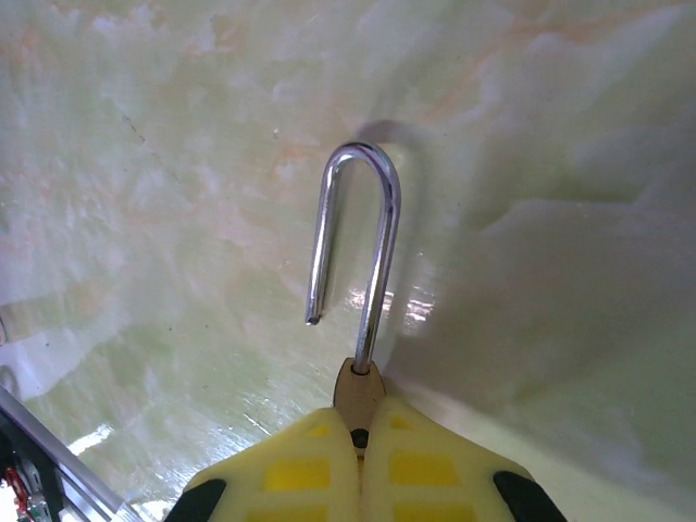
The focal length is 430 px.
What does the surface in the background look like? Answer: Glossy, marble-patterned, pale green and cream
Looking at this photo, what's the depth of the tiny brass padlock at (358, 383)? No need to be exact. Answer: 104 millimeters.
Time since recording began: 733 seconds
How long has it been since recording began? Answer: 733 seconds
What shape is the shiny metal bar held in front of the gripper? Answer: A hook, like an upside-down U
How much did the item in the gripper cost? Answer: Can't tell from the photo
